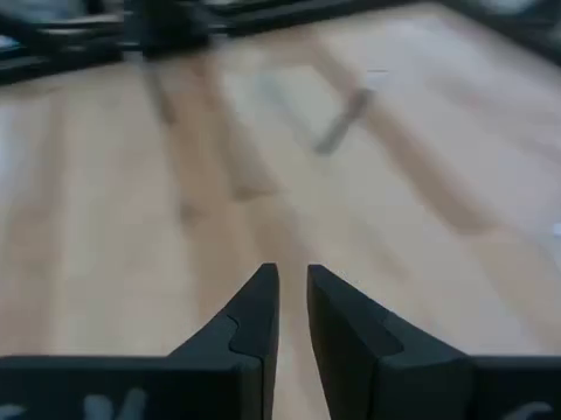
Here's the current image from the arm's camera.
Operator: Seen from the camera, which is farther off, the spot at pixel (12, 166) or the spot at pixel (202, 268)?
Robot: the spot at pixel (12, 166)
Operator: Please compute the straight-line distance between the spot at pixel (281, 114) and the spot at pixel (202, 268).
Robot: 0.182 metres
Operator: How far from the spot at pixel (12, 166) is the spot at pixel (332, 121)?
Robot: 0.293 metres
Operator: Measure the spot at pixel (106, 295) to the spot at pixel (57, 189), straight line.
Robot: 0.124 metres
